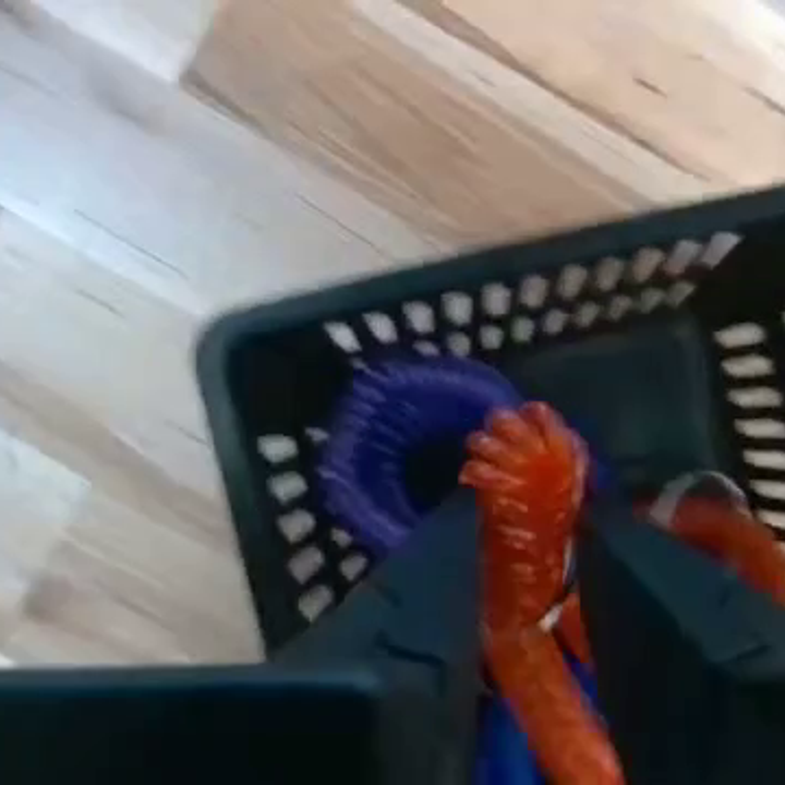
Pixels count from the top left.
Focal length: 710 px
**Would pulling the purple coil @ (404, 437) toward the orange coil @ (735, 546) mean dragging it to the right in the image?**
Yes.

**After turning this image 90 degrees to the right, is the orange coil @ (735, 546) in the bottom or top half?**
Bottom.

